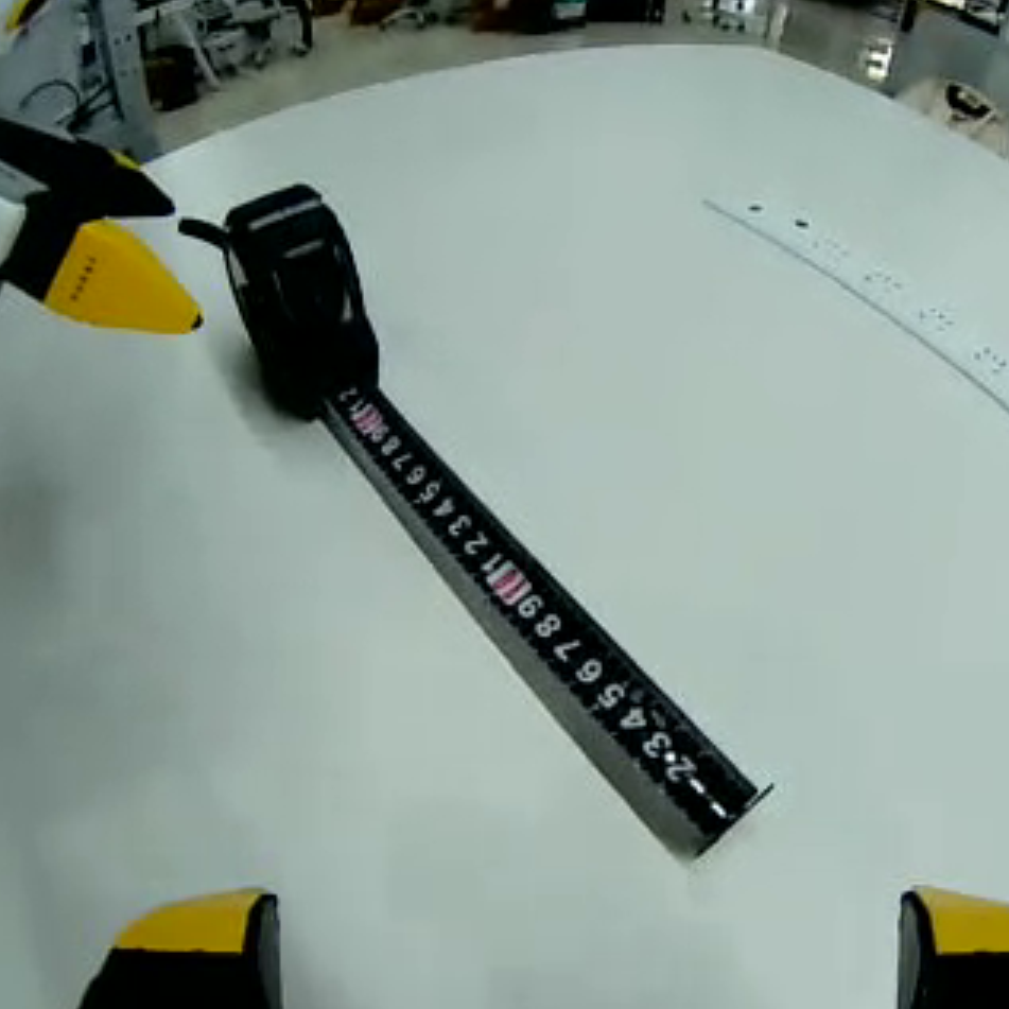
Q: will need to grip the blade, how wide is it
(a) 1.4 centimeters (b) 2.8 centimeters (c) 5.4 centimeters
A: (b) 2.8 centimeters
